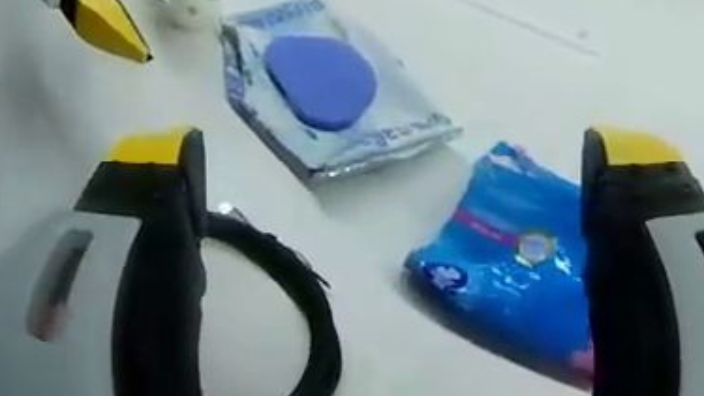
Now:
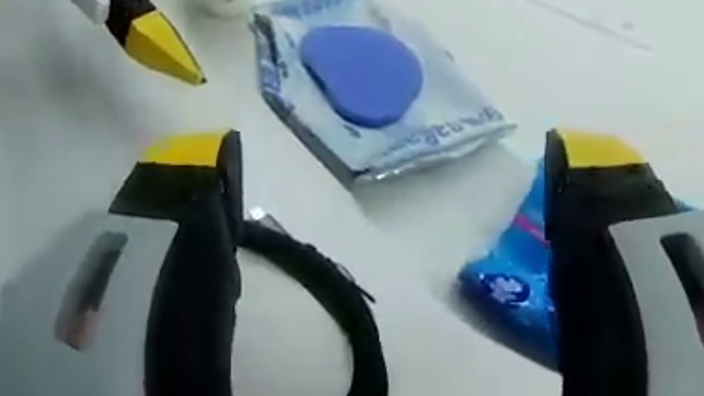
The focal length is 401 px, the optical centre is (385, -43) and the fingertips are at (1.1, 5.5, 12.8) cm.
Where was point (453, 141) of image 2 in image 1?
[401, 144]
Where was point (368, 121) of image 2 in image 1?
[325, 124]
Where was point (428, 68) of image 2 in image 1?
[382, 76]
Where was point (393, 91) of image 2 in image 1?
[348, 97]
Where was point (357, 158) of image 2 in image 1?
[314, 158]
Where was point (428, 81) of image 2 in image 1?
[382, 88]
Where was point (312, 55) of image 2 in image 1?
[275, 63]
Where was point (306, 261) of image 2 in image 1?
[268, 250]
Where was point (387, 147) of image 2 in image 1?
[340, 148]
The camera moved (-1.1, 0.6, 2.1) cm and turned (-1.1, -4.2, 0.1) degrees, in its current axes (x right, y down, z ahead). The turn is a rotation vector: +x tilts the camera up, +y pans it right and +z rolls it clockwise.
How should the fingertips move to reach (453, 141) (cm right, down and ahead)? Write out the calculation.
In image 1: (401, 144)
Lens distortion: too large to triangulate
Depth by eye ≈ 19.9 cm
Right of the camera ≈ 3.7 cm
Down from the camera ≈ 10.0 cm
Offset = (right, down, depth) - fingertips = (3.7, 10.0, 19.9) - (1.1, 5.5, 12.8) = (2.6, 4.5, 7.1) cm
If I closed now, would that point be between the fingertips? no
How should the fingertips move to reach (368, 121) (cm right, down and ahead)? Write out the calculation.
In image 1: (325, 124)
Lens distortion: too large to triangulate
Depth by eye ≈ 22.7 cm
Right of the camera ≈ -1.0 cm
Down from the camera ≈ 9.9 cm
Offset = (right, down, depth) - fingertips = (-1.0, 9.9, 22.7) - (1.1, 5.5, 12.8) = (-2.1, 4.4, 9.9) cm
If I closed now, would that point be between the fingertips? no
